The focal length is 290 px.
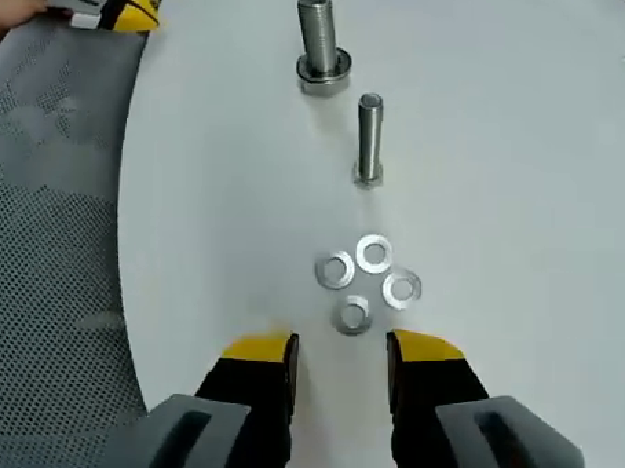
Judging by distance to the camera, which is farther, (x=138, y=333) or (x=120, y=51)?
(x=120, y=51)

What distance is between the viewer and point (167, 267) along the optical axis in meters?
0.152

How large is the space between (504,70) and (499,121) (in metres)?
0.061

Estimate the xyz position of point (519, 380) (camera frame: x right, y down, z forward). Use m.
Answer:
(0.102, 0.078, 0.106)

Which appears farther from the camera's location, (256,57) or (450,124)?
(256,57)

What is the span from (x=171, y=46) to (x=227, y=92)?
0.132 m

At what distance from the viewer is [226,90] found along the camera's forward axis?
18.9 centimetres

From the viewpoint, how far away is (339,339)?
129mm

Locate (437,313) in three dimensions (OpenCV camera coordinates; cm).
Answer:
(5.8, 3.8, 12.5)

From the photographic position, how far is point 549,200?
129 mm

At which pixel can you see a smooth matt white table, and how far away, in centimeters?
(533, 152), 13.9 centimeters

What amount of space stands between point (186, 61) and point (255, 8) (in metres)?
0.092

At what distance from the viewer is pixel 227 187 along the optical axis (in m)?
0.162

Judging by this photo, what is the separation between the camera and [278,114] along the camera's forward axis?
173 mm

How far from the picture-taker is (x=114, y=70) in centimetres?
22.4

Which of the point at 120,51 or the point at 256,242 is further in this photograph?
the point at 120,51

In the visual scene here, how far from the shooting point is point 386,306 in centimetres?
13.0

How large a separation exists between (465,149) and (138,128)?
0.239 m
